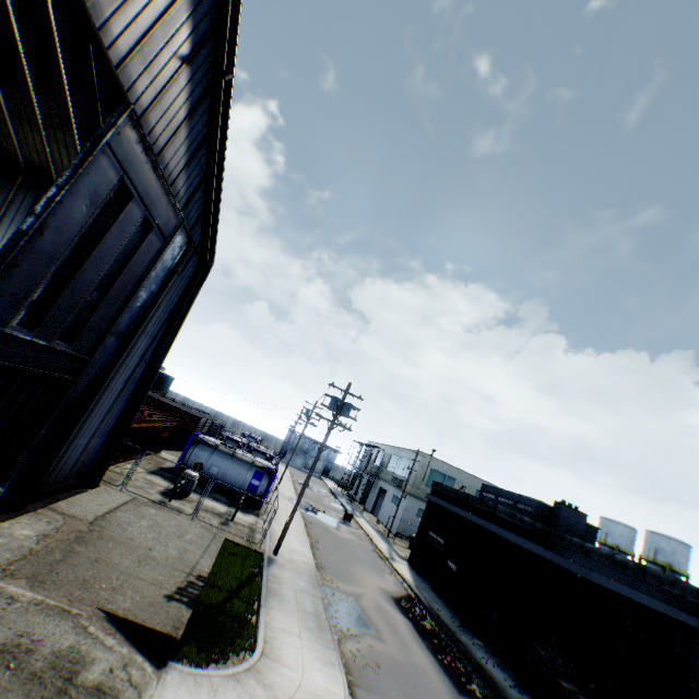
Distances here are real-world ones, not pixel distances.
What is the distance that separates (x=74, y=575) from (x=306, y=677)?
6.99 metres

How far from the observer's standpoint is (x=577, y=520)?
23922mm

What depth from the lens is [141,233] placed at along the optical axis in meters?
10.5

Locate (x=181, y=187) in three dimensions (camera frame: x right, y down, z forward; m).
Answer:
(-5.49, -5.31, 11.45)

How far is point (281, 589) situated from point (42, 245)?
1485 centimetres

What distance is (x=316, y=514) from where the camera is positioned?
3366 centimetres

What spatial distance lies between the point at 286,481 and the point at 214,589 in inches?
1326

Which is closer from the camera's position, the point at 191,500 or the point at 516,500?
the point at 191,500

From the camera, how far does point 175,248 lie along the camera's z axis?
42.1ft

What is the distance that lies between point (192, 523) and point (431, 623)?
554 inches

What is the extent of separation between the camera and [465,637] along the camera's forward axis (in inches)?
741

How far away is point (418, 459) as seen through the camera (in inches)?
1677

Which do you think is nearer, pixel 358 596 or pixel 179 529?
pixel 179 529

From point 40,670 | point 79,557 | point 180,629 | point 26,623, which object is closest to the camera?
point 40,670

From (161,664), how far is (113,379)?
354 inches

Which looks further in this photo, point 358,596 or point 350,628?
point 358,596

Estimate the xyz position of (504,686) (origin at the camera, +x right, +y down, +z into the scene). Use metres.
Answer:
(6.68, 14.57, 15.11)

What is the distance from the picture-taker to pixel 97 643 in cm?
759

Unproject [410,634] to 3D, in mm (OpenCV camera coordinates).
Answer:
(2883, 13534, 16625)

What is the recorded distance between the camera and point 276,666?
998cm

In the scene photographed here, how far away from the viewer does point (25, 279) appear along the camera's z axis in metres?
7.23

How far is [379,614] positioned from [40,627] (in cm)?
1477

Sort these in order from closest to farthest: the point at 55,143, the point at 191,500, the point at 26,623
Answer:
the point at 26,623, the point at 55,143, the point at 191,500
